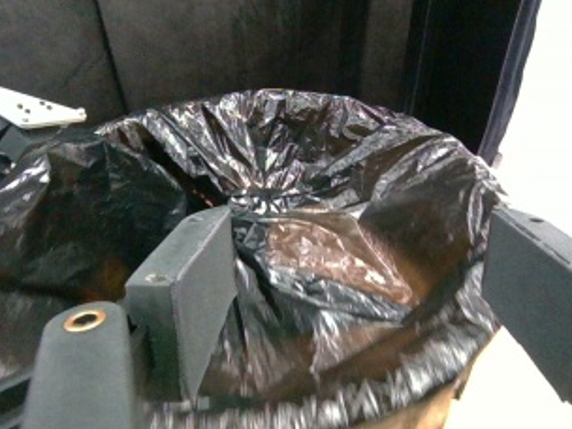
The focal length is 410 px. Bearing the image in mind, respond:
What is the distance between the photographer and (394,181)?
281 mm

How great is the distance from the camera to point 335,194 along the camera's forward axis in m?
0.306

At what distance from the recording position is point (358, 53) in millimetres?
1460

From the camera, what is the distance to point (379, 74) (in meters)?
1.554

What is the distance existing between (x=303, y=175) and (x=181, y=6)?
997 millimetres

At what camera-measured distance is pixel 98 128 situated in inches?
11.26

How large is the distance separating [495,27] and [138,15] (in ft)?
3.510

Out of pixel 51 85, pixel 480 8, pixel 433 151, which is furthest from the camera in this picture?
pixel 480 8

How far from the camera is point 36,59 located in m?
1.023

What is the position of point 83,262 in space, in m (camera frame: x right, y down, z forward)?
(-0.112, 0.027, 0.239)

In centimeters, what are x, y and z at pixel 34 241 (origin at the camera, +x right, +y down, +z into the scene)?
(-12.6, 1.4, 21.8)

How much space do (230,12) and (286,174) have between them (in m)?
1.020

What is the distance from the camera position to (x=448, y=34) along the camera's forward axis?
138.3 cm

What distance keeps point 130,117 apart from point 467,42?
4.507ft

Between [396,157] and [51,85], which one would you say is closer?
[396,157]

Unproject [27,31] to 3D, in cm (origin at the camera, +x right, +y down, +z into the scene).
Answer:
(-59.0, -42.2, 98.6)

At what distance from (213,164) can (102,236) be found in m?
0.093

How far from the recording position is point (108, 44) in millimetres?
1100

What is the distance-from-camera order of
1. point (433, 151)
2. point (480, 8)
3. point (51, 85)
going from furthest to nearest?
point (480, 8) > point (51, 85) > point (433, 151)

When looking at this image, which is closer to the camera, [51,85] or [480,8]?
[51,85]

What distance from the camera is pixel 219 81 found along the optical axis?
50.25 inches

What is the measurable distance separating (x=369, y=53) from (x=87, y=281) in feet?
4.793

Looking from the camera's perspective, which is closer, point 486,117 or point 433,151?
point 433,151
